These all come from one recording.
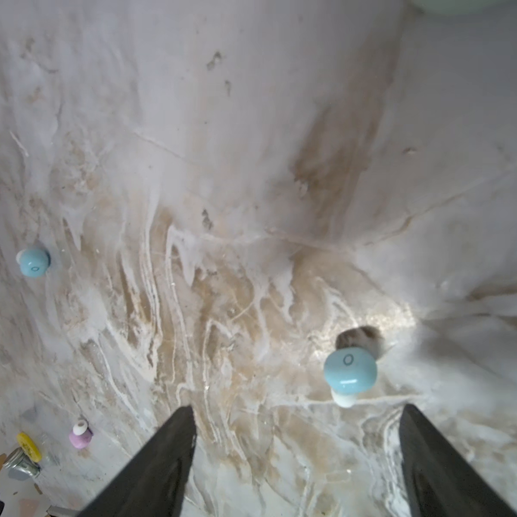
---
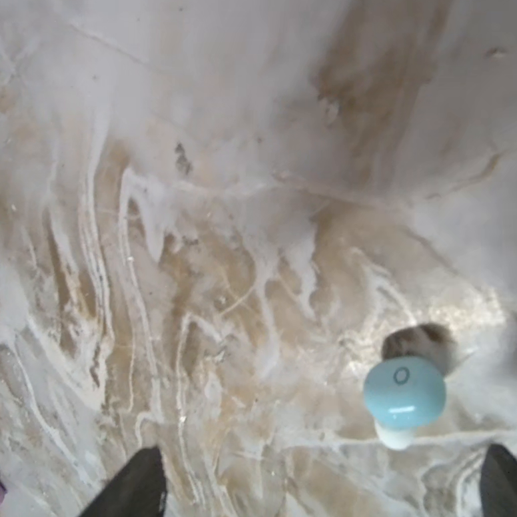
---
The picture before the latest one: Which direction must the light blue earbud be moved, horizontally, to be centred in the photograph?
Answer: Left.
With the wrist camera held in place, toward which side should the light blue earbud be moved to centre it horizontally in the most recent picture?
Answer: Left.
